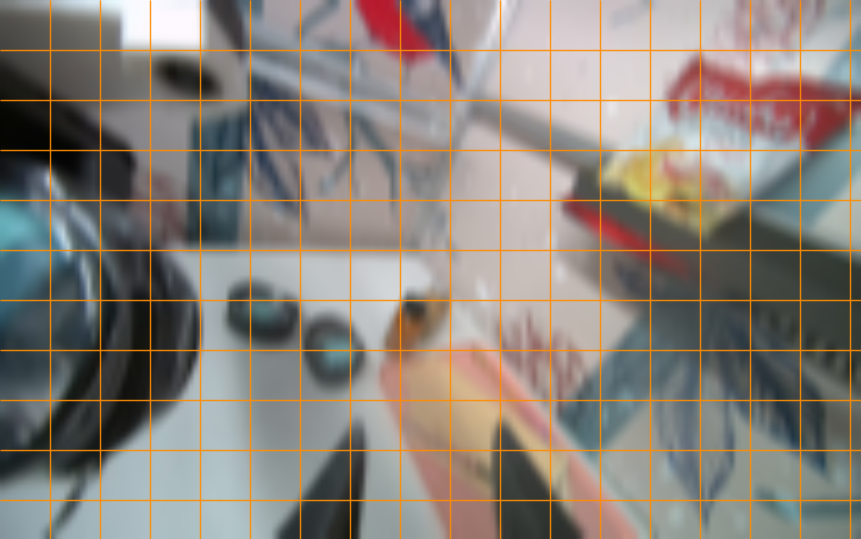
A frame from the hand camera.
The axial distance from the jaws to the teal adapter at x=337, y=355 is 28.2 cm.
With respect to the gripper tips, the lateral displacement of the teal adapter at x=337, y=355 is 13.7 cm to the left.
